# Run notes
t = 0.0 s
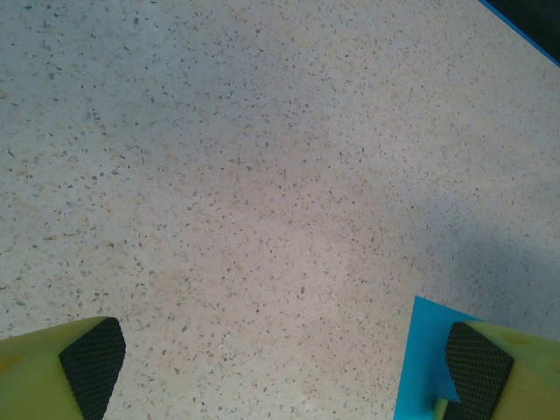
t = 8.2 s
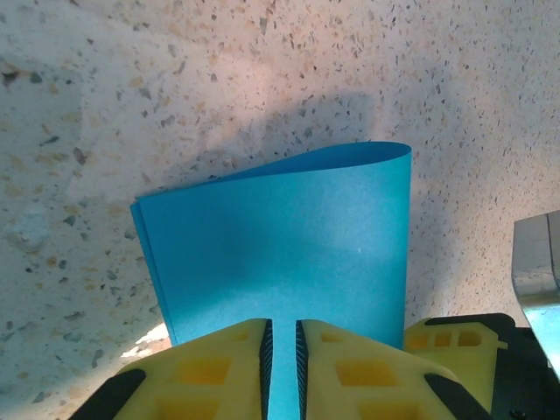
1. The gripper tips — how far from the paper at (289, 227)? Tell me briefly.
2.9 centimetres, roughly.
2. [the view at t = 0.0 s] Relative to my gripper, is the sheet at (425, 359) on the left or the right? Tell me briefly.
Should be right.
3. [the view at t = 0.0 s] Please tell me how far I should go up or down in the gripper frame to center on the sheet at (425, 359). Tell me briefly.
20.4 centimetres down in the wrist view.
